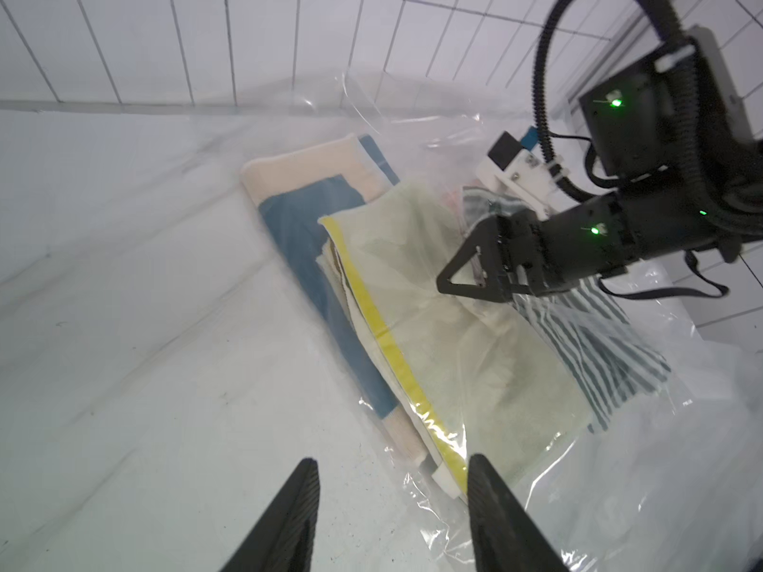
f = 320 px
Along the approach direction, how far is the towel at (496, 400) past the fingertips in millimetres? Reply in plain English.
198 mm more.
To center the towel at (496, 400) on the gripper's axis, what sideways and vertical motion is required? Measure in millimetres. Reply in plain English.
Move 131 mm right and 175 mm down.
